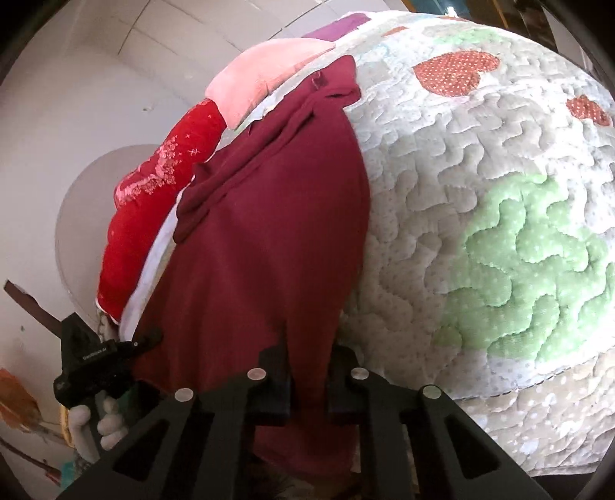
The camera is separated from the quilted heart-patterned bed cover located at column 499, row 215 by 8 cm.
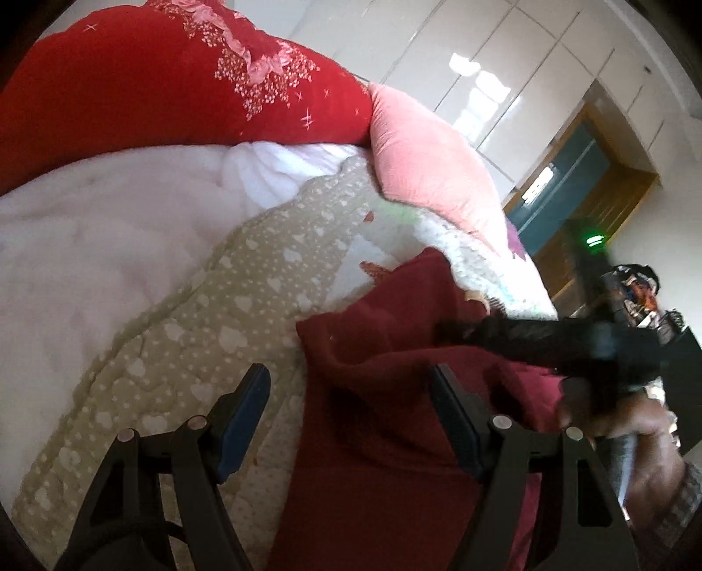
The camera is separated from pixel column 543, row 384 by 26 cm.
